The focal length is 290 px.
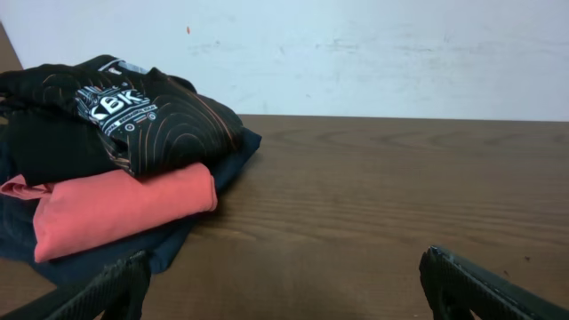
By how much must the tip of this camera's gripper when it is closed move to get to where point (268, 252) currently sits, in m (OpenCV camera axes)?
(-0.018, 0.064, 0.213)

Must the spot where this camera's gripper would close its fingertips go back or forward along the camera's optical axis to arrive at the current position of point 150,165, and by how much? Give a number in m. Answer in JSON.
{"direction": "forward", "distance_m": 0.150}

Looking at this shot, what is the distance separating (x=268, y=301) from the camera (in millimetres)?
260

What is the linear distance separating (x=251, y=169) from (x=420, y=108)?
1.252 feet

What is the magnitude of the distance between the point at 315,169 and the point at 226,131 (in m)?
0.168

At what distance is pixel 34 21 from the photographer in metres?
0.557

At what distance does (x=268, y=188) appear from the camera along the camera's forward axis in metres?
0.403

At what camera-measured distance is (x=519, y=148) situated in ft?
1.644

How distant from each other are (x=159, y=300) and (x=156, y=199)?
0.093m

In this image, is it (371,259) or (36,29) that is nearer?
(371,259)

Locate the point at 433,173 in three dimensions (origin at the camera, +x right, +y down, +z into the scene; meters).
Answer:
(0.222, 0.020, 0.435)

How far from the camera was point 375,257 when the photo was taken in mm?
302

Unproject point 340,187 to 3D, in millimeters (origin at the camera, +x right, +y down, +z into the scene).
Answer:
(76, 37, 405)

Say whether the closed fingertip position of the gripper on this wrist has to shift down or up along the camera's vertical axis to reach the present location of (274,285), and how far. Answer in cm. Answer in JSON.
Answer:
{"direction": "down", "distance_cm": 8.6}

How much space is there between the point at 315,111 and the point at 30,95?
46.5 cm

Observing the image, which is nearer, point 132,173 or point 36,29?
point 132,173

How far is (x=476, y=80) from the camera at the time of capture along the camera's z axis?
0.557m

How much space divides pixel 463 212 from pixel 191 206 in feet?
1.071

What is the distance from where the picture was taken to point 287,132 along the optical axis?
0.550 m

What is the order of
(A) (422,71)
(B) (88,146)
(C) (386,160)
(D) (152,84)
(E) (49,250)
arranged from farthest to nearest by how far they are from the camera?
1. (A) (422,71)
2. (C) (386,160)
3. (D) (152,84)
4. (B) (88,146)
5. (E) (49,250)

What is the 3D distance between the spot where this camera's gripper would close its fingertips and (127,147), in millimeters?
198

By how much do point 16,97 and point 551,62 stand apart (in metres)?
0.789

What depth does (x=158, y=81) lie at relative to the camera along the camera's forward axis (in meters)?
0.310

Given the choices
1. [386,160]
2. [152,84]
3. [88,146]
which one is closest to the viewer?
[88,146]

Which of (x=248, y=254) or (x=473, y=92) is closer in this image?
(x=248, y=254)

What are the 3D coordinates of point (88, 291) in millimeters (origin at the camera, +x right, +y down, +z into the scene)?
(-47, 31, 67)

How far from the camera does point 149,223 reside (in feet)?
0.833
